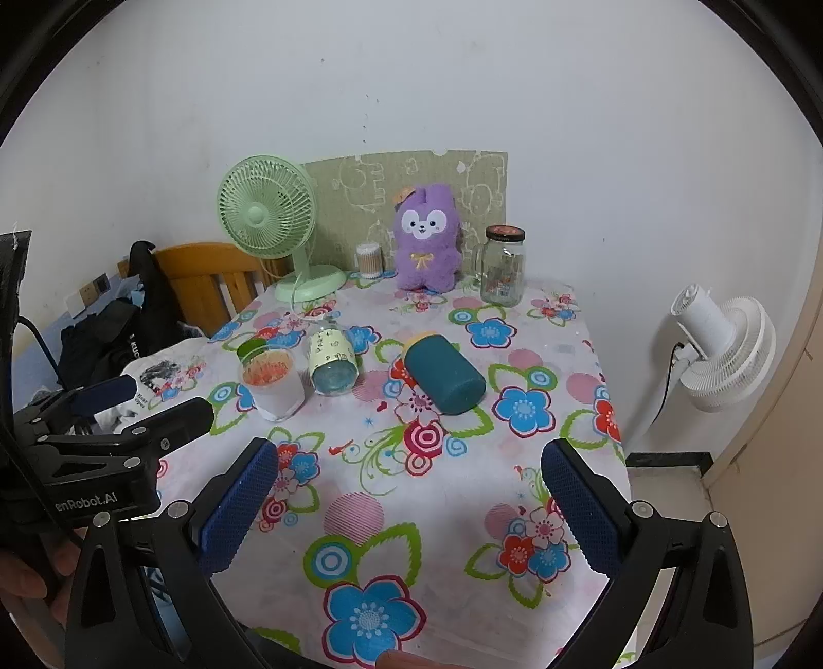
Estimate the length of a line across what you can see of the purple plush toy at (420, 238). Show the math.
True size ~ 12.0 cm
Edge pixels: (396, 240), (456, 237)
Size in the image = sqrt((456 - 396)**2 + (240 - 237)**2) = 60 px
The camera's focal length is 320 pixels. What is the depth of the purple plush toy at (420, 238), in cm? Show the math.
Distance from the camera = focal length * true size / size in the image = 320 * 12.0 / 60 = 64.0 cm
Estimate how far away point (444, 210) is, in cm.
58.2
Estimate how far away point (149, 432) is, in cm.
9.2
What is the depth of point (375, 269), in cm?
71.3
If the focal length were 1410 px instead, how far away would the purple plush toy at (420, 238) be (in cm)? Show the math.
Distance from the camera = focal length * true size / size in the image = 1410 * 12.0 / 60 = 282.0 cm
